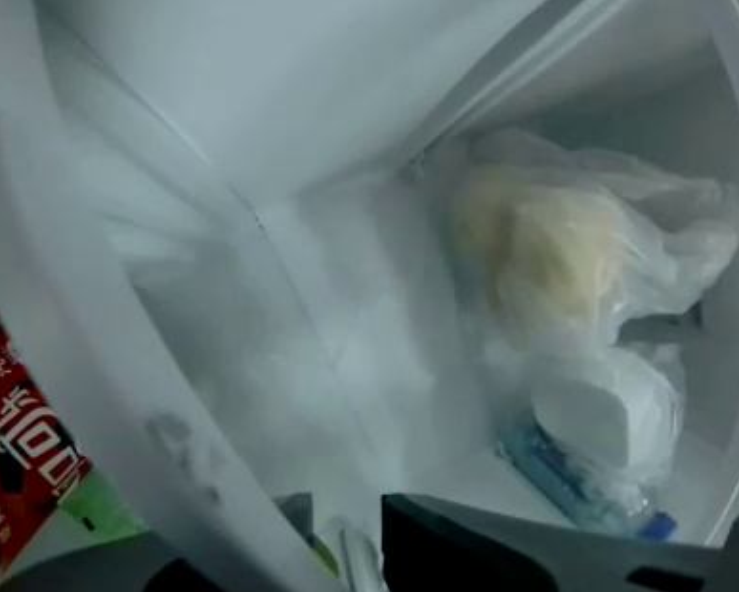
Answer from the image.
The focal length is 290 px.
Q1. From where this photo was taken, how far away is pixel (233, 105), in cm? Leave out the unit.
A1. 10.8

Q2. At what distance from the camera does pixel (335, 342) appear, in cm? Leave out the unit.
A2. 30.2

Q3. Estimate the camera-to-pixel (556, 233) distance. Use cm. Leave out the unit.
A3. 17.6

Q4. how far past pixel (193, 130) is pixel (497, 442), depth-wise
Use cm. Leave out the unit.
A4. 24.8

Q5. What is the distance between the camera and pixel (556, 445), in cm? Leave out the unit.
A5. 24.7

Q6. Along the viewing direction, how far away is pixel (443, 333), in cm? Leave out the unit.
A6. 33.5

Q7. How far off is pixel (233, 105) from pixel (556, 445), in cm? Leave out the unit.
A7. 36.9

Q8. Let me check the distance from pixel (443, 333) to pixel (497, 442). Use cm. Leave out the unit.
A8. 18.6

